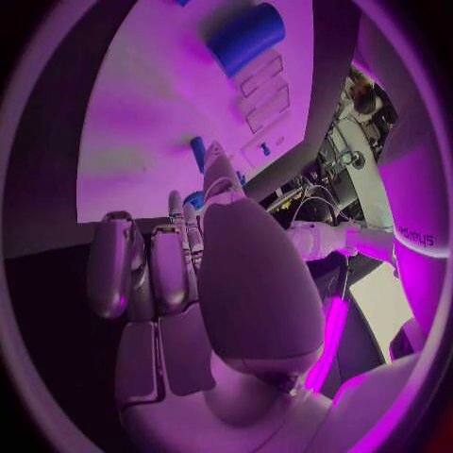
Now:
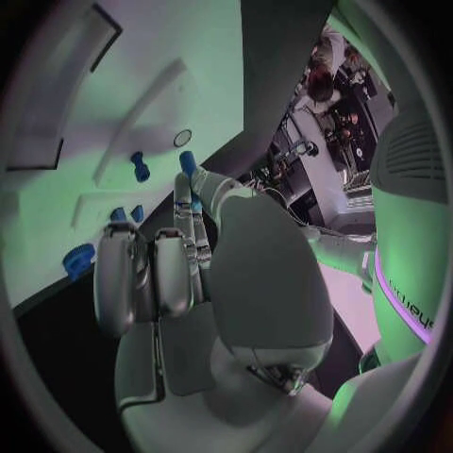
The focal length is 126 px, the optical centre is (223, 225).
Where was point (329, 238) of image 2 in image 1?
[368, 230]
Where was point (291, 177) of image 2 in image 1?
[337, 186]
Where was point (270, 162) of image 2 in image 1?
[318, 167]
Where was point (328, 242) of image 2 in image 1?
[367, 233]
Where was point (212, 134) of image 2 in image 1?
[288, 141]
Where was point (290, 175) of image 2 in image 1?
[336, 183]
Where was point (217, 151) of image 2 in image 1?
[286, 152]
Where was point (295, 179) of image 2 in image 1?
[342, 188]
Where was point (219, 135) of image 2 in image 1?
[290, 142]
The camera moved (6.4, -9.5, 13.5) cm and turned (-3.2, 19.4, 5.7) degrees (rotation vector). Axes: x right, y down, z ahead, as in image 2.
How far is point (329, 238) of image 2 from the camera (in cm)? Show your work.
Match in image 1: (368, 230)
Lens distortion: too large to triangulate
Estimated depth ≈ 35.1 cm
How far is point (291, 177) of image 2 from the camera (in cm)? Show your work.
Match in image 1: (337, 186)
Lens distortion: too large to triangulate
Estimated depth ≈ 126.9 cm
